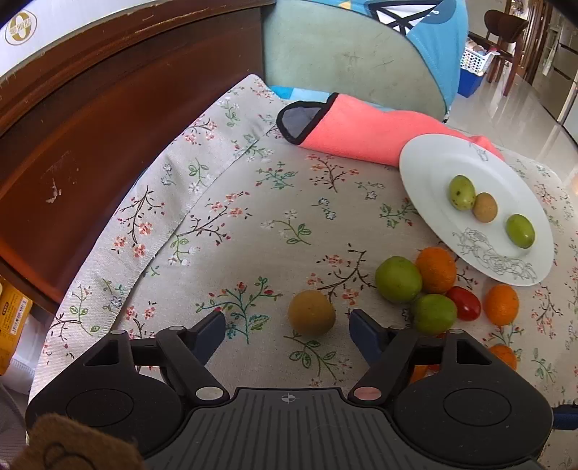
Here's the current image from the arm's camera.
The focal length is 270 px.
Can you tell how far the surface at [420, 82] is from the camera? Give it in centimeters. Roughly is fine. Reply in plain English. The distance from the camera to the surface at [420, 82] is 32 centimetres.
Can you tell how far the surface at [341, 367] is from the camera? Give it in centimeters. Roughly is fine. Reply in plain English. The distance from the camera to the surface at [341, 367] is 16 centimetres.
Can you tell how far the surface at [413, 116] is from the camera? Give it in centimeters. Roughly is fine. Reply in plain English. The distance from the camera to the surface at [413, 116] is 29 centimetres.
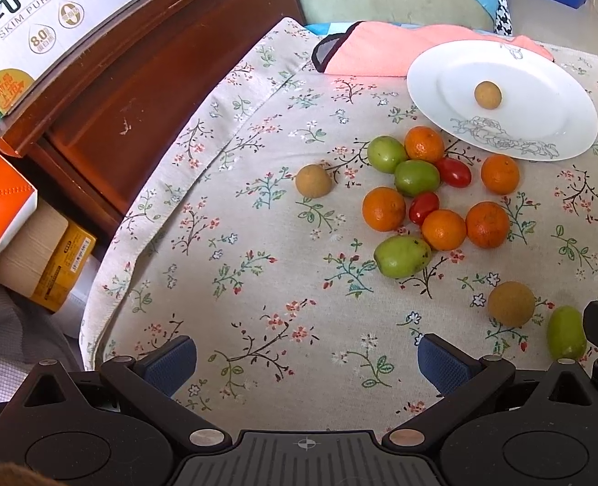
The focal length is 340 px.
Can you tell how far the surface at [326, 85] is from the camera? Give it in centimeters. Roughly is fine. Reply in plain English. The distance from the camera to the surface at [326, 85] is 37 centimetres.
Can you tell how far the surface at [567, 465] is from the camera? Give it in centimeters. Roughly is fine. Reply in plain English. The distance from the camera to the surface at [567, 465] is 4 centimetres.
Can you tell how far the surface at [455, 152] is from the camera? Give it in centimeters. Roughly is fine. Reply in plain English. The distance from the camera to the surface at [455, 152] is 26 centimetres.
